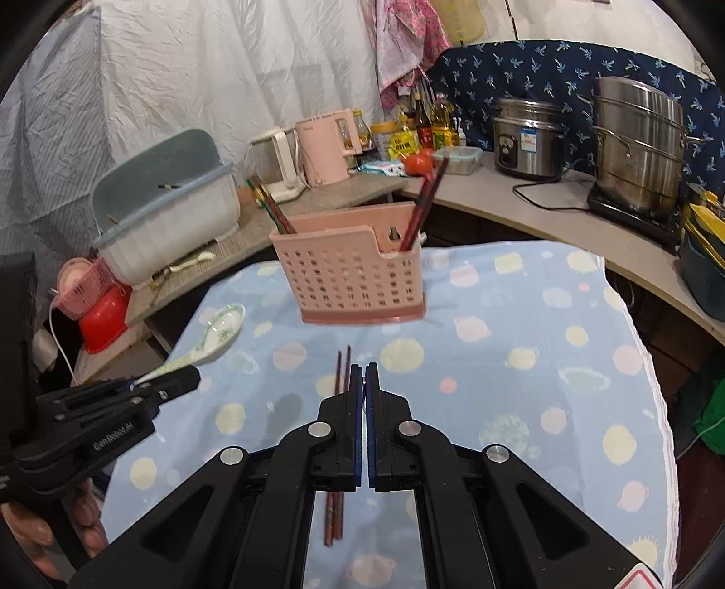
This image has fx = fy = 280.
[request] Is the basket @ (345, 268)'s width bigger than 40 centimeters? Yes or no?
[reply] No
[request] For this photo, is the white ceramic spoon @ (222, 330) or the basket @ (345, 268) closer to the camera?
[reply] The white ceramic spoon
